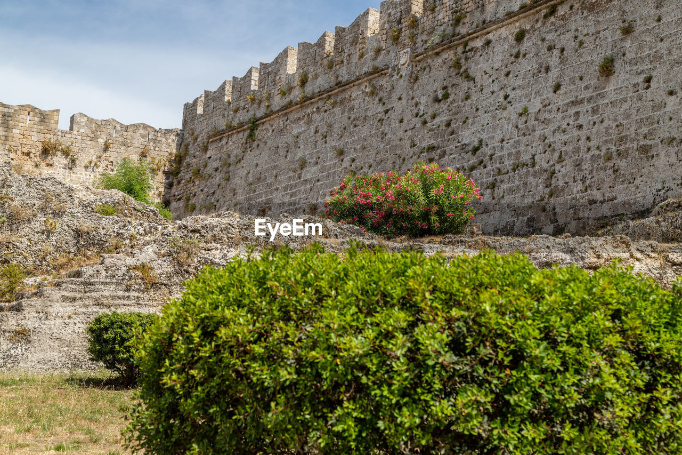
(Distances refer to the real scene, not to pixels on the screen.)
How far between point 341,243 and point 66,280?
3.97 meters

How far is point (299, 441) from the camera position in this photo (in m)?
3.61

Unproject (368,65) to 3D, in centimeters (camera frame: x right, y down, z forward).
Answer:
(75, -435, 1811)

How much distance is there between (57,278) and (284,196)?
10.6 meters

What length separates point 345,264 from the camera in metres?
4.07

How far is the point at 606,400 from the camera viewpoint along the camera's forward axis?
3.60 metres

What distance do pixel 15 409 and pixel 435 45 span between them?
12533 millimetres

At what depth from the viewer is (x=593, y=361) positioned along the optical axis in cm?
350

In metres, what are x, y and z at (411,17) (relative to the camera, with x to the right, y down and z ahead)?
(1.76, -5.22, 16.81)

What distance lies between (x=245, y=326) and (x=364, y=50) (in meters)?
15.7

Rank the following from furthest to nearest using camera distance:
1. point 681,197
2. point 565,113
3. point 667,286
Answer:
1. point 565,113
2. point 681,197
3. point 667,286

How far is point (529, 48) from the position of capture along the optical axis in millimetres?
13820

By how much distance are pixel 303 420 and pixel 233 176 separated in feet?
65.8

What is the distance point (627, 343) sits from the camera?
3.73m

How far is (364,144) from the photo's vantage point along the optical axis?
1775 centimetres

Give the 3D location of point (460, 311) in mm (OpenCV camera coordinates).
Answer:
(627, 441, 3533)

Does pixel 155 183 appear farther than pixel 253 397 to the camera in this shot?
Yes

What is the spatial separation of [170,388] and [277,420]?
80 centimetres

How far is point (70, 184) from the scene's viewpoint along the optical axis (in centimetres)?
1234

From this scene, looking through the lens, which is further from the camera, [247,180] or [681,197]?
[247,180]

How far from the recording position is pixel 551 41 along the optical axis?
13320mm

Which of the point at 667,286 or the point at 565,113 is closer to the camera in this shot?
the point at 667,286

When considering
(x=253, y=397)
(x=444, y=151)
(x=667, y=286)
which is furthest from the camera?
(x=444, y=151)
